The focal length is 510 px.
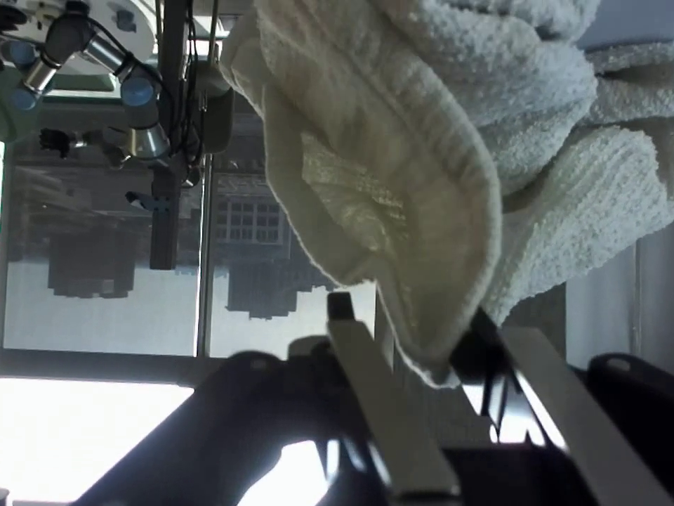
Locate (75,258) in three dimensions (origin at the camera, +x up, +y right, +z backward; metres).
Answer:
(-0.036, -1.773, -3.397)

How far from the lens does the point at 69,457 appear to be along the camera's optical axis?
3.023 metres

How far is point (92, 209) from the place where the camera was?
3.430 metres

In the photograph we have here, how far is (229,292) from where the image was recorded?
337.9 cm

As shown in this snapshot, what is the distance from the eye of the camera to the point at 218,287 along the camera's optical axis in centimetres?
338.1

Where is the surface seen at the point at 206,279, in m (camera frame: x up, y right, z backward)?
(-0.176, -0.869, -3.385)

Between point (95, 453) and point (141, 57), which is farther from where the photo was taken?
point (95, 453)

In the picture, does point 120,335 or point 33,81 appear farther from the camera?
point 120,335

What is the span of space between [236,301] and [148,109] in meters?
2.040

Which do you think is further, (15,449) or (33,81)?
(15,449)

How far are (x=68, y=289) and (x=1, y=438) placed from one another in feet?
3.209

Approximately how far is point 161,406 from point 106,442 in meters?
0.402

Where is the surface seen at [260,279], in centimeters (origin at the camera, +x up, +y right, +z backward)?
(-17.5, -51.1, -338.1)

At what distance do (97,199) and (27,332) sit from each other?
1.008 metres

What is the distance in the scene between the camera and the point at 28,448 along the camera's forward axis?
300.7 cm

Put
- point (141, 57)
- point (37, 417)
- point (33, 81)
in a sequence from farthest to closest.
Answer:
point (37, 417) → point (141, 57) → point (33, 81)

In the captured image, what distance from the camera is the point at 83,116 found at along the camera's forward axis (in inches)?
142.21

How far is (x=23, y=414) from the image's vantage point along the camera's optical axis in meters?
2.991

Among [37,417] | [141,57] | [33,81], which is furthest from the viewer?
[37,417]

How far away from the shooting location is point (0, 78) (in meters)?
2.980

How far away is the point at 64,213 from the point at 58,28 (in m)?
2.338

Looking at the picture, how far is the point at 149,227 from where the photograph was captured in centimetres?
342.1

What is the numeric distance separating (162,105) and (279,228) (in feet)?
6.194
